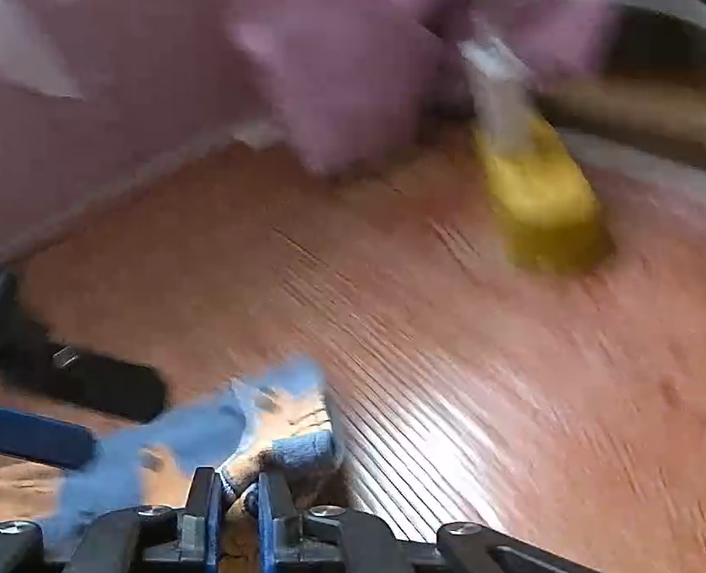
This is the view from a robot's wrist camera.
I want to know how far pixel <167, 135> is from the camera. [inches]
Roughly 26.2 inches
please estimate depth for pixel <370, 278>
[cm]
Roughly 35.3 centimetres
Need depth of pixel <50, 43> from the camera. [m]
Roughly 0.574 metres
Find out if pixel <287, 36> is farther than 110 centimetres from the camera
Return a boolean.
False
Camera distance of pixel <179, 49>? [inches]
Roughly 25.3 inches
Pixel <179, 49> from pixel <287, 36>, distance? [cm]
Roughly 21.6 centimetres
